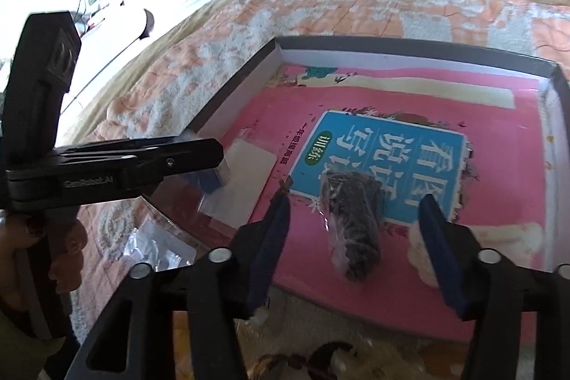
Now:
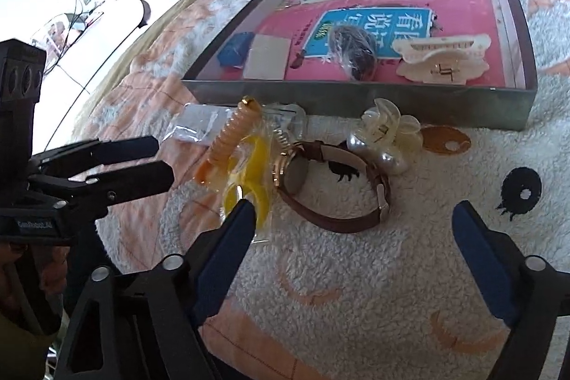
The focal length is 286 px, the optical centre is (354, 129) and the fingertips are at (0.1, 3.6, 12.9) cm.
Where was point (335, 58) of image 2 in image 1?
[327, 220]
